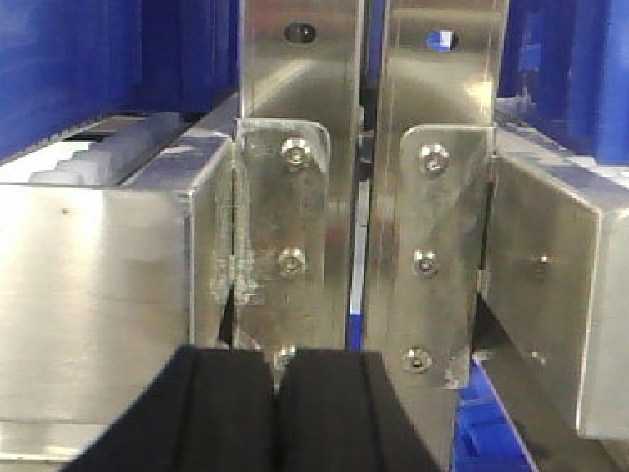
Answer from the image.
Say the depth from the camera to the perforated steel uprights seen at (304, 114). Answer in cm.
34.1

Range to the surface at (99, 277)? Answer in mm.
227

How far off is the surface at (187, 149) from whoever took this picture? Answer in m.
0.309

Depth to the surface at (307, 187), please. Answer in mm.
346

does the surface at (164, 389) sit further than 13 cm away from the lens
no

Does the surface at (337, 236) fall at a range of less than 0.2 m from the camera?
no

